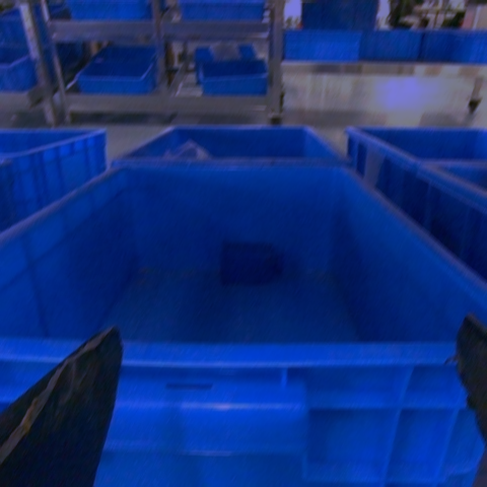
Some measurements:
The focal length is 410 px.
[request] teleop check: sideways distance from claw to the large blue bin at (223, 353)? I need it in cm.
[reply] Left: 2.0 centimeters
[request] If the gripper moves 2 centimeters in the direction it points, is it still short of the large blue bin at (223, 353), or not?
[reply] Yes
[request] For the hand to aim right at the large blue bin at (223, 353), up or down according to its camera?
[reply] Down
